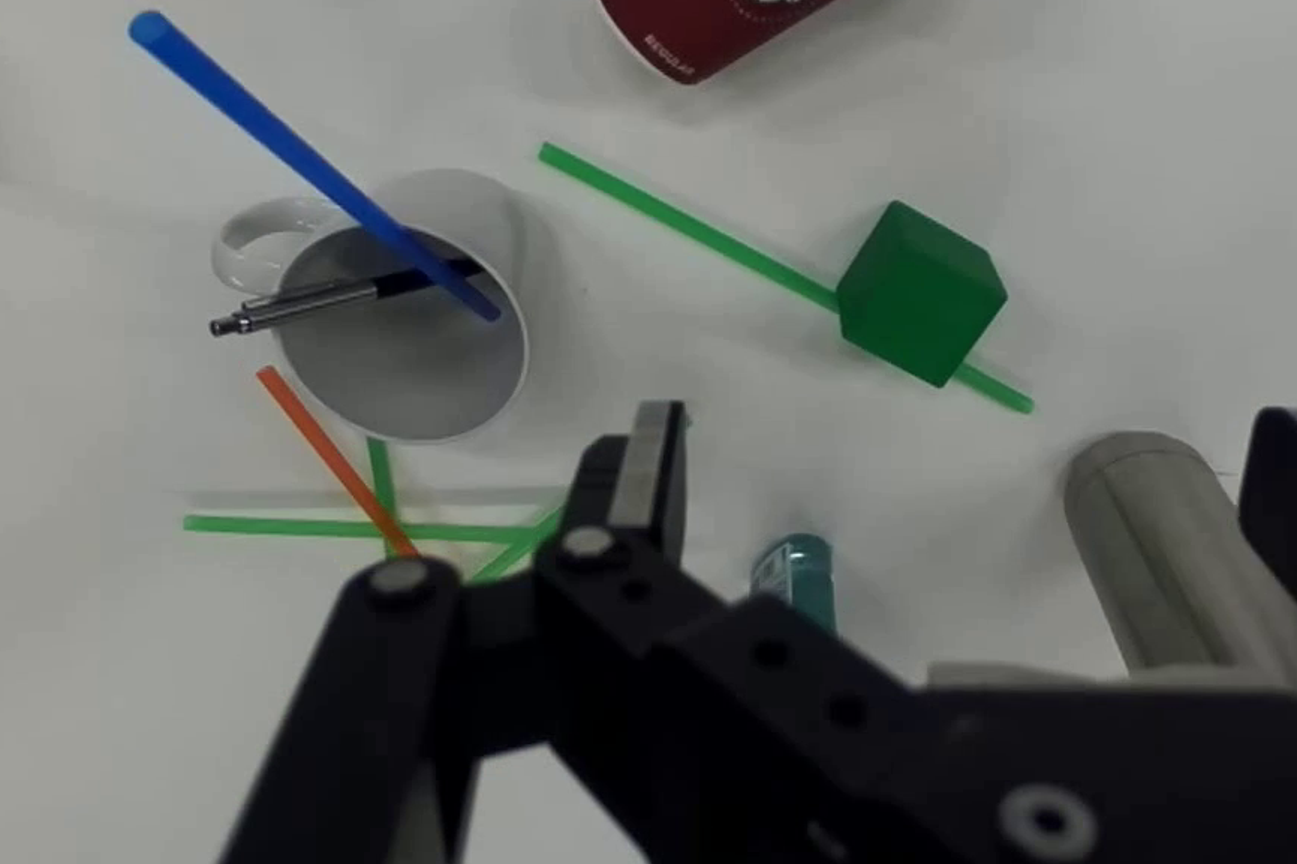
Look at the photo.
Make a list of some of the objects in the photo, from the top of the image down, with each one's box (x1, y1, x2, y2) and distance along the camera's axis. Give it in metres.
1. blue straw: [129, 10, 500, 320], 0.218 m
2. white mug: [211, 169, 530, 443], 0.425 m
3. green cube: [837, 201, 1006, 386], 0.405 m
4. black silver pen: [208, 258, 484, 337], 0.351 m
5. teal battery: [750, 533, 836, 632], 0.497 m

